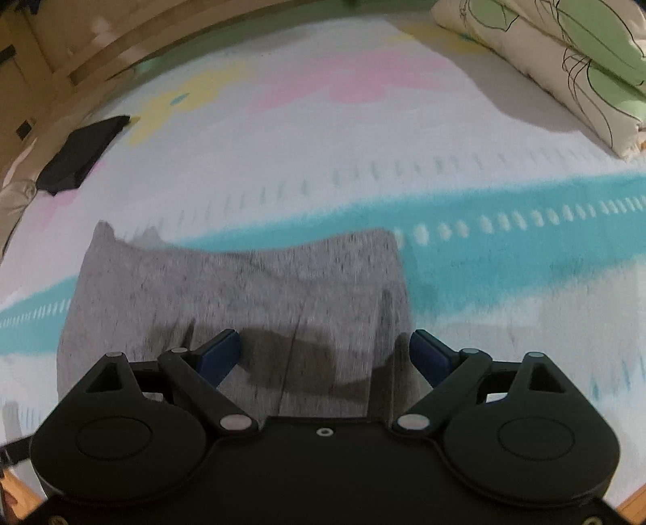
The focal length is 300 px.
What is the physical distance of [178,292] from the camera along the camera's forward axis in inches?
6.83

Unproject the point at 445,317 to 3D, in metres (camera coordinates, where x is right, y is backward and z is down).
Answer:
(0.076, -0.182, 0.029)

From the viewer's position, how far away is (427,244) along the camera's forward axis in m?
0.21

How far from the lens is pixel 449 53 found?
15.38 inches

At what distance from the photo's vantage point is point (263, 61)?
50.5 centimetres

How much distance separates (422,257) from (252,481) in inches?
7.53

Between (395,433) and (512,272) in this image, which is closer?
(395,433)

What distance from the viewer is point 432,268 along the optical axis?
0.20m

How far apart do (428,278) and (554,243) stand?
0.376 feet

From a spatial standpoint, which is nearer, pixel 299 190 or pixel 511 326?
pixel 511 326

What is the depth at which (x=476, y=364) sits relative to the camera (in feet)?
0.27

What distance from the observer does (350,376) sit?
130mm

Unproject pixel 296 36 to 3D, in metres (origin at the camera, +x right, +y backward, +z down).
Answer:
(-0.077, -0.577, -0.585)

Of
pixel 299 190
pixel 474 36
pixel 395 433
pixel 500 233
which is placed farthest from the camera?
pixel 474 36

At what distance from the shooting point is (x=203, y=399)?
0.206 feet

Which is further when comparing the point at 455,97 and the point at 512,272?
the point at 455,97

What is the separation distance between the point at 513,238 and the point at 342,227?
137 millimetres

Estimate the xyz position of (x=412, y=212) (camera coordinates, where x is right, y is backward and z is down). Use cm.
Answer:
(6.8, -23.0, -4.8)

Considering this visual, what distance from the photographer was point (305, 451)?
4.9 centimetres

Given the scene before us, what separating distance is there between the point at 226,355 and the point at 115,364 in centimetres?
5.1

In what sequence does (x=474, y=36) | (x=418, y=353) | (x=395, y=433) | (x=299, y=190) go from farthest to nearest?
1. (x=474, y=36)
2. (x=299, y=190)
3. (x=418, y=353)
4. (x=395, y=433)

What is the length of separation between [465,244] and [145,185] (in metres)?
0.39

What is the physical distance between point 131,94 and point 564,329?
3.701ft
